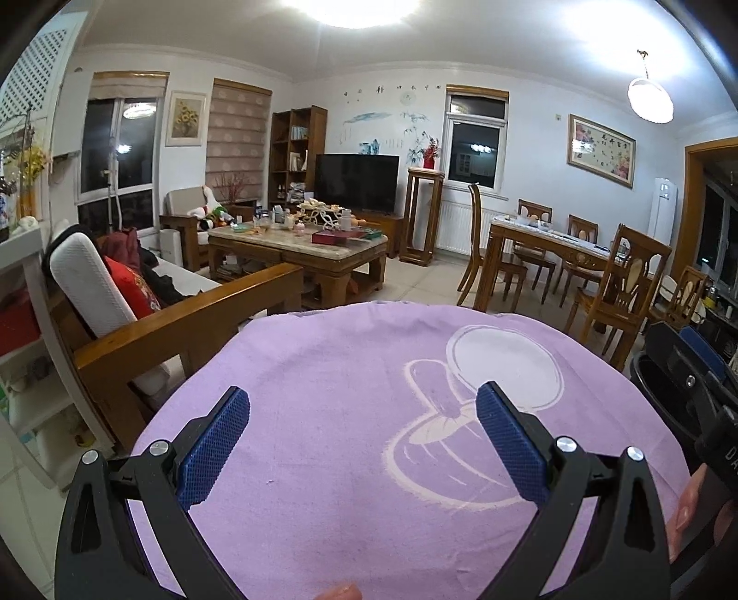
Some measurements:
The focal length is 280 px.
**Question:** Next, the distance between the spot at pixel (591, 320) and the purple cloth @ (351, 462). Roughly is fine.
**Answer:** 182 cm

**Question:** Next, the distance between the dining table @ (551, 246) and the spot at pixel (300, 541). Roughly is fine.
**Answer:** 197 cm

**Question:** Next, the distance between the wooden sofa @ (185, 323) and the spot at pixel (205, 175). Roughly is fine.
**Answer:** 315 cm

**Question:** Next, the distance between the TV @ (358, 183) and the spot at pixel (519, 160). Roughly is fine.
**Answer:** 200 cm

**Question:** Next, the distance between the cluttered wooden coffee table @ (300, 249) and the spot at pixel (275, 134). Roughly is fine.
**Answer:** 303 cm

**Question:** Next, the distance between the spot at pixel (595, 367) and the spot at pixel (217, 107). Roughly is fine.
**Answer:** 409 cm

